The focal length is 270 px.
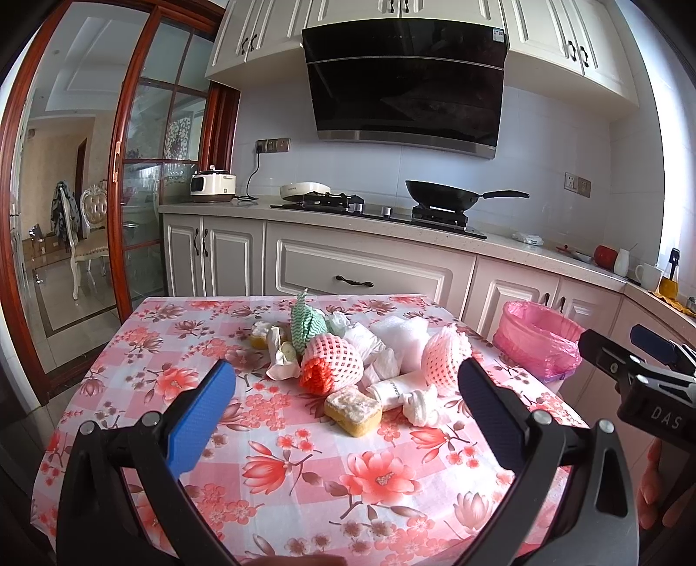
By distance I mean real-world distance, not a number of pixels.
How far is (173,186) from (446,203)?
1.596 m

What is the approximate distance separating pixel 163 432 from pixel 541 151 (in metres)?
1.545

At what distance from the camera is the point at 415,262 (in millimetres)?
800

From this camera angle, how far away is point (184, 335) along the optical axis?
44.7 cm

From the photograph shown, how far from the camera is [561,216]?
1.004m

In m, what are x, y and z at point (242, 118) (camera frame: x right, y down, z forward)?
(-0.719, -1.160, 1.493)

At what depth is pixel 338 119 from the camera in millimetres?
1151

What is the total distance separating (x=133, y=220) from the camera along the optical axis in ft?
3.807

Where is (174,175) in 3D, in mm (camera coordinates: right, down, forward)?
(-1108, -710, 1355)

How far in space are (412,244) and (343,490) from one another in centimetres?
69.0

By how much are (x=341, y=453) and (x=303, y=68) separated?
1.645 metres

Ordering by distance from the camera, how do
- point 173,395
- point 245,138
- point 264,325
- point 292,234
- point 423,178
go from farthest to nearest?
point 245,138 > point 423,178 > point 292,234 > point 264,325 > point 173,395

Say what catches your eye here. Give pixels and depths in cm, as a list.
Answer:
- yellow sponge (353, 409): 30.0 cm
- flowered counter (305, 470): 23.7 cm
- green zigzag cloth (307, 322): 43.2 cm

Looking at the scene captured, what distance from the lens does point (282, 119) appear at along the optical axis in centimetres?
139.4

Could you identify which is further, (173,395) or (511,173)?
(511,173)

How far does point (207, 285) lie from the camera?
1.176m

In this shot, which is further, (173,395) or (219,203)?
(219,203)

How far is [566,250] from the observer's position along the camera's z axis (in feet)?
3.035
